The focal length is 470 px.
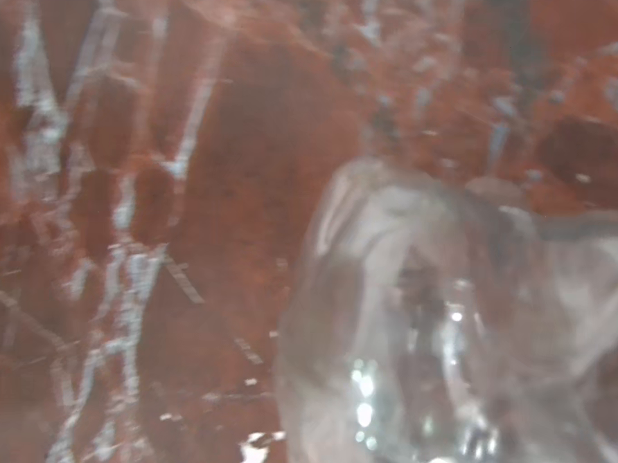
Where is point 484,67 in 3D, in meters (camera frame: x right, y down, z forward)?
(0.043, -0.037, 0.110)

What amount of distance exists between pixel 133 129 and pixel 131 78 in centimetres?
1.6

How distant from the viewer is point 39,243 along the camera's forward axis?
8.29 inches

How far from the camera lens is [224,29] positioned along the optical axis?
0.156 meters

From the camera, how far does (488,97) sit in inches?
4.29

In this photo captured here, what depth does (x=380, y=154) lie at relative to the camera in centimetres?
12.6

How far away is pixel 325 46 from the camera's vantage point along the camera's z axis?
0.445ft

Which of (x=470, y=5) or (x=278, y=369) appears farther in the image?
(x=278, y=369)

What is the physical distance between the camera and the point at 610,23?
9.3cm

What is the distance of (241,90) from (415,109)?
2.25 inches

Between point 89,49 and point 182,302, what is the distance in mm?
90

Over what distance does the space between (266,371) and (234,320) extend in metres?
0.018

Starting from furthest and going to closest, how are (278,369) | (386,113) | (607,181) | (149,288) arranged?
(149,288)
(278,369)
(386,113)
(607,181)

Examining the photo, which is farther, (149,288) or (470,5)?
(149,288)

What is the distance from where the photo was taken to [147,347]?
179mm

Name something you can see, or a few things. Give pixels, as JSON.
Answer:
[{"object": "crushed clear bottle", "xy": [496, 362]}]

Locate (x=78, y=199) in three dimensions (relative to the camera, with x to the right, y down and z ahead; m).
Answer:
(-0.079, -0.010, 0.196)

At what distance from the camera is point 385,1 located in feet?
0.409
